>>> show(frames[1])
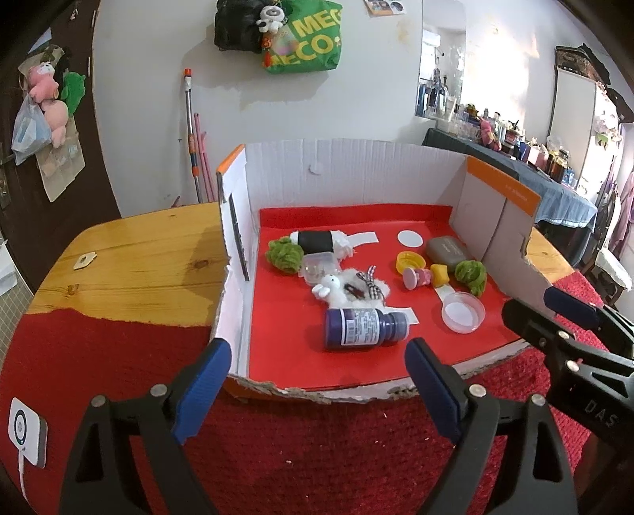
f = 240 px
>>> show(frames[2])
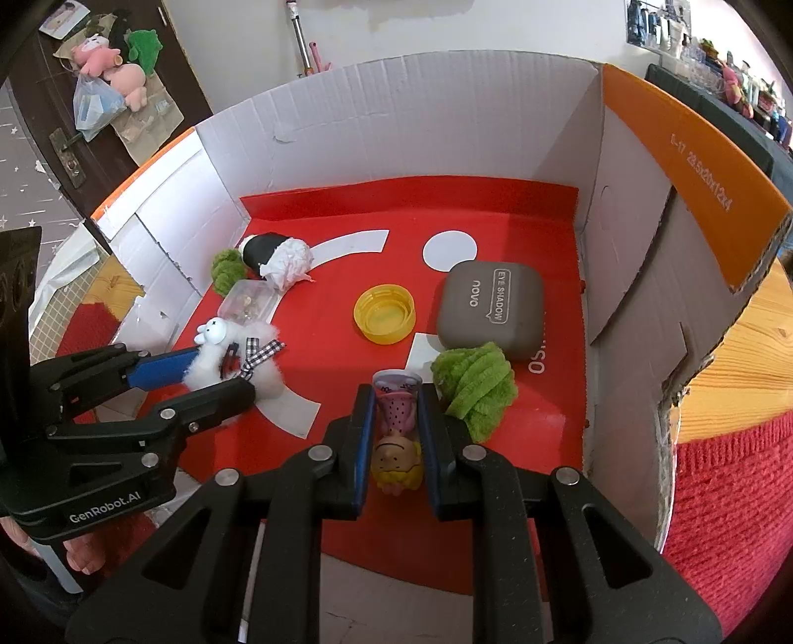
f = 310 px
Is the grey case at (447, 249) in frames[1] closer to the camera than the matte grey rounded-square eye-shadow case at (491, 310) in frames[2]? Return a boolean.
false
